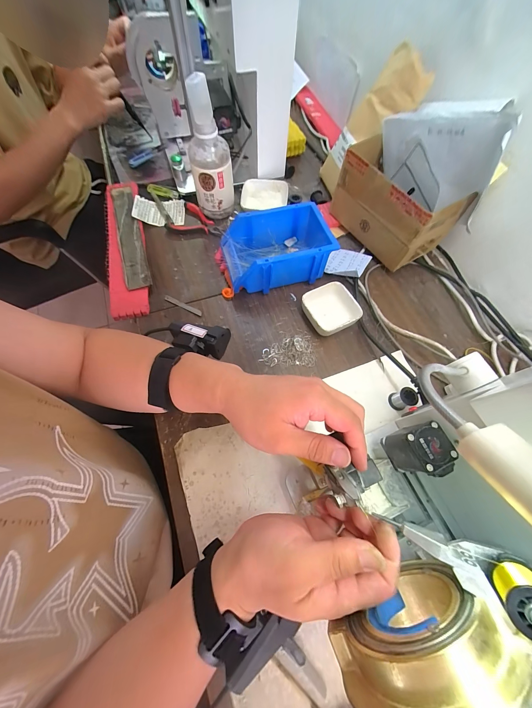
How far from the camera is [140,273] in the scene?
1.511 ft

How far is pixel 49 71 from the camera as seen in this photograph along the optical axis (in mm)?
634

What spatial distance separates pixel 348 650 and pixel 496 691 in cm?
8.3

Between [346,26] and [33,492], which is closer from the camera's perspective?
[33,492]

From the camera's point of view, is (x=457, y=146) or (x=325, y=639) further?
(x=457, y=146)

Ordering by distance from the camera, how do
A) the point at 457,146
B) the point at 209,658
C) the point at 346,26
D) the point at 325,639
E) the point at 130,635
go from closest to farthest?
the point at 209,658
the point at 130,635
the point at 325,639
the point at 457,146
the point at 346,26

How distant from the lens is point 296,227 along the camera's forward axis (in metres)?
0.489

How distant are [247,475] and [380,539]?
0.604ft

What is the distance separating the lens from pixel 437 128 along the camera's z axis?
38.2 cm

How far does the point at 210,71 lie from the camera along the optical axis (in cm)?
58.6

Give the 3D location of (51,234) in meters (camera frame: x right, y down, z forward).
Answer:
(-0.513, -0.286, 0.607)

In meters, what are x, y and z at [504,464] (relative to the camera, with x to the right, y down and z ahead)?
(0.099, 0.046, 0.106)

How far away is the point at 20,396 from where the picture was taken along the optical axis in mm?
235

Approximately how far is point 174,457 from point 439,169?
59.9 cm

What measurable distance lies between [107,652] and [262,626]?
0.137 meters

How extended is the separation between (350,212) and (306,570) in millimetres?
558

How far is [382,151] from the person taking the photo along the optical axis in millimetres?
475

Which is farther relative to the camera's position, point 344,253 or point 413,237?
point 344,253

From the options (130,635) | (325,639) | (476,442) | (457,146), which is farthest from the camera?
(457,146)

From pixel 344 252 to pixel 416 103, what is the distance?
0.268m

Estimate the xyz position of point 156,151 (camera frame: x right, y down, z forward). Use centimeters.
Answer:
(-27.1, -50.2, 63.0)

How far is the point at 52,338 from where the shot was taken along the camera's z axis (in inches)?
10.72

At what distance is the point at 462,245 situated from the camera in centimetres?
47.8
